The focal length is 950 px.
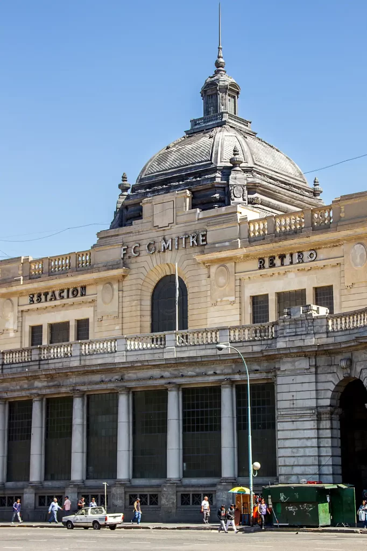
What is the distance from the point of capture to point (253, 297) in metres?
57.0

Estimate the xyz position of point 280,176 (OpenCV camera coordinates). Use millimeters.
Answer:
(6998, -7154, 68188)

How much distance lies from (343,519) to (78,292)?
28603 millimetres

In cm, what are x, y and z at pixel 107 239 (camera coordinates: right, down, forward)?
(-520, -245, 6469)

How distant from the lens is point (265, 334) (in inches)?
1949

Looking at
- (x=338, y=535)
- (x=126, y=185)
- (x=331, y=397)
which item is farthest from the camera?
(x=126, y=185)

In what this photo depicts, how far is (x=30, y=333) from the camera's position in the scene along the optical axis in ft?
220

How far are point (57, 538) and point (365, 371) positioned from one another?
53.1ft

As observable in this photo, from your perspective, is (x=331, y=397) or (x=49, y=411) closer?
(x=331, y=397)

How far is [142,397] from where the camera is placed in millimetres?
53625

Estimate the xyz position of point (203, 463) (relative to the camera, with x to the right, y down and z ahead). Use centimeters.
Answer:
(106, 1010, 5097)

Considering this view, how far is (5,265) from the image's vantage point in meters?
69.8

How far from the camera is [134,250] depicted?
62.9 meters

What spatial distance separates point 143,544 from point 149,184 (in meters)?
37.9

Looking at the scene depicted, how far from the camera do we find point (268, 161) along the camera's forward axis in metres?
69.1

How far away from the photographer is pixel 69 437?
184ft

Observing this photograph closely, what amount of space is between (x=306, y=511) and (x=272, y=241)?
61.8ft

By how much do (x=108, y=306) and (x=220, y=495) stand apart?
18.4m

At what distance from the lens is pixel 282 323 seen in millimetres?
48312

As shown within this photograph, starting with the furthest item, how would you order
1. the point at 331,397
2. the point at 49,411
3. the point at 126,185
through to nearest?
the point at 126,185 > the point at 49,411 > the point at 331,397

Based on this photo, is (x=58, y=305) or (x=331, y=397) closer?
(x=331, y=397)

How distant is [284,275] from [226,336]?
23.2 feet

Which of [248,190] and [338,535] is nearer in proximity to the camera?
[338,535]
